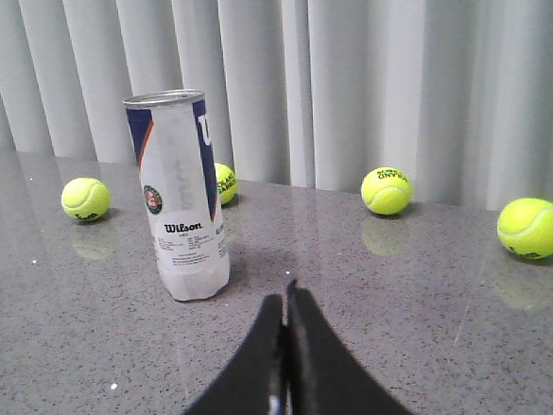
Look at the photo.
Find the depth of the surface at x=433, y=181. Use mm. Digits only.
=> 695
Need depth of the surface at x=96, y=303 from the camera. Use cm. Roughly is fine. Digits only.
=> 50
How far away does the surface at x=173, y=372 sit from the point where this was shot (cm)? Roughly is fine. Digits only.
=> 39
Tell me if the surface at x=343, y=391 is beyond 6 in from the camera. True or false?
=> False.
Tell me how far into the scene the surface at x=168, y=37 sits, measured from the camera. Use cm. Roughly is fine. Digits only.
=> 83
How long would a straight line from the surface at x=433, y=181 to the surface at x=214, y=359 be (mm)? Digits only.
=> 443
